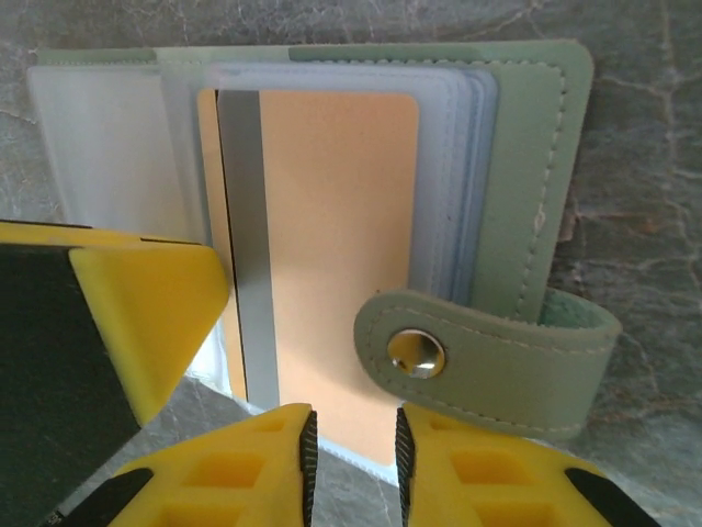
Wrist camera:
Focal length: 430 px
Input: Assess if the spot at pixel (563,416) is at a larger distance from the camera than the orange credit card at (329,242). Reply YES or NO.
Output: NO.
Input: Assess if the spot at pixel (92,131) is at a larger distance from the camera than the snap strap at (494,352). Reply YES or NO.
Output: YES.
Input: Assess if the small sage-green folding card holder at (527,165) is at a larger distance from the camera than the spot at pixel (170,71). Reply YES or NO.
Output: NO.
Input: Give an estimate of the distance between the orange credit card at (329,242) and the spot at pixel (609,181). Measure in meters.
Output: Around 0.05 m, point to point.
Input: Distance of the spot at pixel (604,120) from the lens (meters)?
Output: Close to 0.07 m.
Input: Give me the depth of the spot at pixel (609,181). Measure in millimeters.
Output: Looks like 71 mm.
